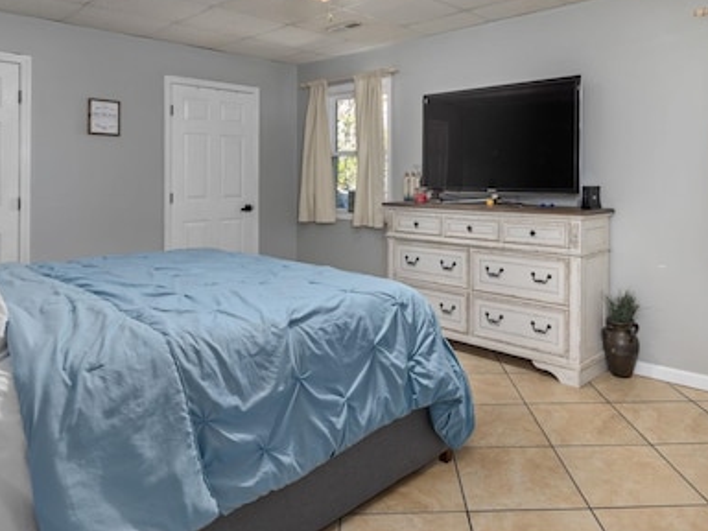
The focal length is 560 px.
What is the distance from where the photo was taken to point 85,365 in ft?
5.04

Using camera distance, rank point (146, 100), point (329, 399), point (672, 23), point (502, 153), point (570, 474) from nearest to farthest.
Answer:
1. point (329, 399)
2. point (570, 474)
3. point (672, 23)
4. point (502, 153)
5. point (146, 100)

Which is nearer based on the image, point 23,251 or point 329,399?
point 329,399

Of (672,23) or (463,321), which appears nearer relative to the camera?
(672,23)

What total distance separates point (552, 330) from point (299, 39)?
10.3 ft

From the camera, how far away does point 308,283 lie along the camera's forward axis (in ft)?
8.14

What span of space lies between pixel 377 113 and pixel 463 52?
967 mm

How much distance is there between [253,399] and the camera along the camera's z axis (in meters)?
1.78

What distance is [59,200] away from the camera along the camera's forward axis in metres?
4.52

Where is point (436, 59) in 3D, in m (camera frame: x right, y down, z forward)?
(0.68, -1.70, 4.48)

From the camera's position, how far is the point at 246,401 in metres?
1.76

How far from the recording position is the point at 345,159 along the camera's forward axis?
18.0 ft

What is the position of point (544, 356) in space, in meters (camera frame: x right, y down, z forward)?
(1.22, 0.58, 3.54)

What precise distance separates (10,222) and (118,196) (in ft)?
2.55

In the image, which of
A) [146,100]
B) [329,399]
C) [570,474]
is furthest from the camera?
[146,100]

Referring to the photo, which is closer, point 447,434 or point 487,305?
point 447,434

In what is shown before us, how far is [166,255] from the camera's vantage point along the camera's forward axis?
3.38m

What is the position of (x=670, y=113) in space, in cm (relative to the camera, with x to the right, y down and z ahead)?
(195, -93, 323)

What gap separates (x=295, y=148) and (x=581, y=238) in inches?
133

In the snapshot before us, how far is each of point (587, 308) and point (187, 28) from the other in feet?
12.0

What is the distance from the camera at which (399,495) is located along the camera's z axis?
234 cm

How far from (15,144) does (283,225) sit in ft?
7.86

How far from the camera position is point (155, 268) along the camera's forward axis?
294 centimetres
